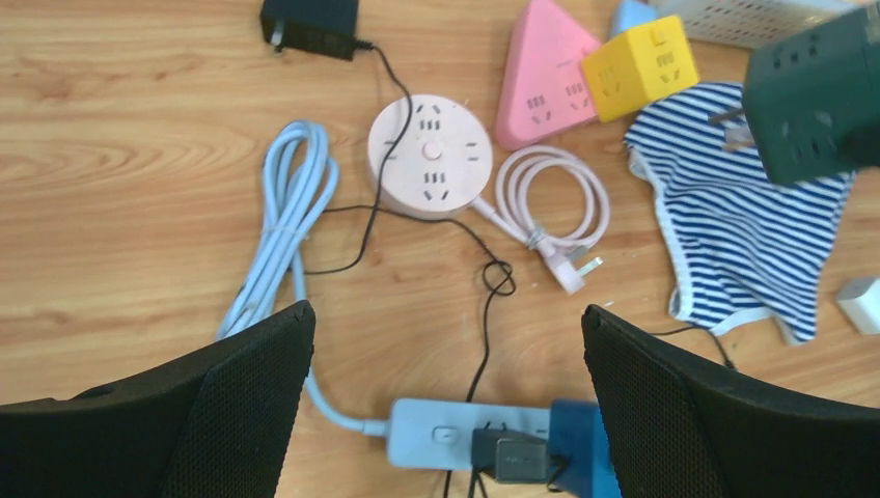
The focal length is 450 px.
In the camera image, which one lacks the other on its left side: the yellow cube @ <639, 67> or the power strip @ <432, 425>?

the power strip

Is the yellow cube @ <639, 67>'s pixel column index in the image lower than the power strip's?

no

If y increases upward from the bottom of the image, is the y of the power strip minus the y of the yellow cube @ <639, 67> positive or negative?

negative

